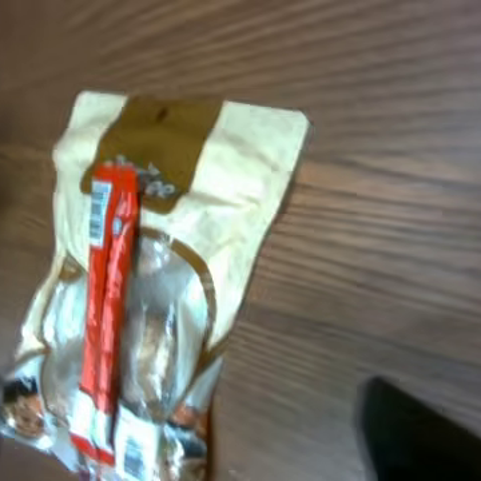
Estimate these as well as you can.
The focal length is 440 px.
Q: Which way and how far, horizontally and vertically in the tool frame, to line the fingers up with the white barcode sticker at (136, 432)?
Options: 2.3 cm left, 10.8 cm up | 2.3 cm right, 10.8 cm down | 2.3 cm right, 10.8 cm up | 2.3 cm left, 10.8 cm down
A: 2.3 cm left, 10.8 cm down
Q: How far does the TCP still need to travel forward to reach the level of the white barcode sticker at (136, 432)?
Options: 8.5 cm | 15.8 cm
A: 8.5 cm
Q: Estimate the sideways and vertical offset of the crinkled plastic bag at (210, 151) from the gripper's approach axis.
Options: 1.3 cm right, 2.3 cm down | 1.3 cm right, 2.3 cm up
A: 1.3 cm right, 2.3 cm up
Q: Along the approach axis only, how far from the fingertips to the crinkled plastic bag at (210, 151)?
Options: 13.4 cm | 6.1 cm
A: 13.4 cm
